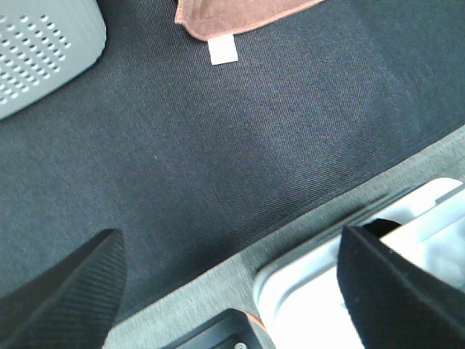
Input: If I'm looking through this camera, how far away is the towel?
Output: 36.3 cm.
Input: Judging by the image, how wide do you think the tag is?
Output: 2.7 cm.
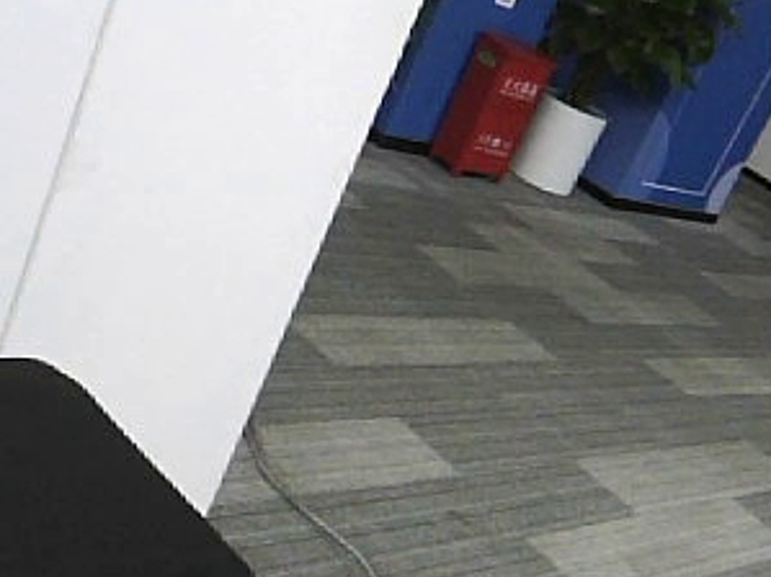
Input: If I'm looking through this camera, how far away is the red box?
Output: 526.9 cm.
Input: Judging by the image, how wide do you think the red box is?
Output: 35.4 cm.
